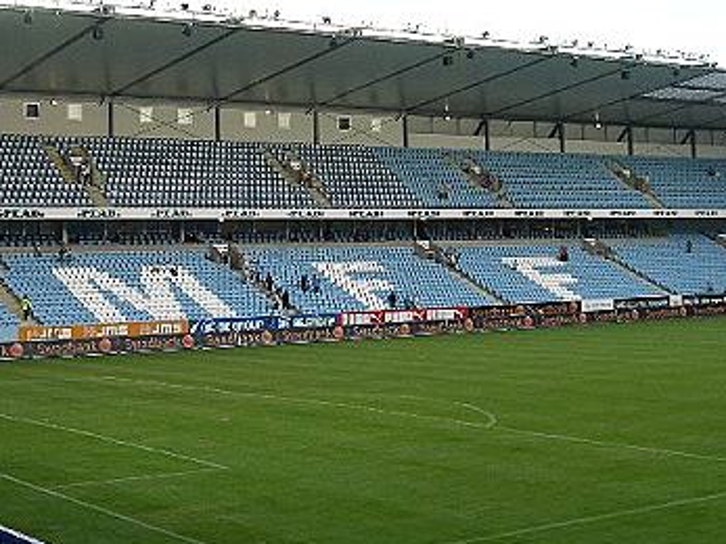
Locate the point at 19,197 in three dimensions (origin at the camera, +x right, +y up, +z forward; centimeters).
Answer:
(-1534, 331, 5594)

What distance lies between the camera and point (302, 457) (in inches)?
990

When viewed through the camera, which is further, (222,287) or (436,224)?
(436,224)

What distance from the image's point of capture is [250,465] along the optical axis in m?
24.4

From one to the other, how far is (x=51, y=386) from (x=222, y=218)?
2337 centimetres

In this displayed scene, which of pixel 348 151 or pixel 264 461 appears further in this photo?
pixel 348 151

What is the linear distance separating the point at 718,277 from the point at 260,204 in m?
28.8

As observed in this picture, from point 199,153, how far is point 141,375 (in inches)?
960

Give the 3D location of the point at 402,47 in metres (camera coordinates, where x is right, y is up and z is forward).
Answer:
(1.74, 9.85, 55.40)

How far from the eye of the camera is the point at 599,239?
77044 millimetres

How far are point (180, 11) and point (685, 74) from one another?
28.6 meters

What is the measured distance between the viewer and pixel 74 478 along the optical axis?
2319cm

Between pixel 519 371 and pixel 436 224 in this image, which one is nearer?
pixel 519 371

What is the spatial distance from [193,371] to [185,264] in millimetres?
17490

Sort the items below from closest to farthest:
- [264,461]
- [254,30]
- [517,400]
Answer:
[264,461], [517,400], [254,30]

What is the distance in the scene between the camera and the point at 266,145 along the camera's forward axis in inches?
2666

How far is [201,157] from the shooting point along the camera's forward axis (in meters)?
63.8

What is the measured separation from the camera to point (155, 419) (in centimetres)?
3067

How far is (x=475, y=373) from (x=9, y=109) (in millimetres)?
31035

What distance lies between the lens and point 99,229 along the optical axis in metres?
60.3

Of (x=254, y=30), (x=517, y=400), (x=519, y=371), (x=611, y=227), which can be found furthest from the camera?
(x=611, y=227)

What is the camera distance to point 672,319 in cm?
6701

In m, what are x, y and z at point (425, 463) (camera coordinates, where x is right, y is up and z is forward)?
(1.18, -3.61, 24.28)
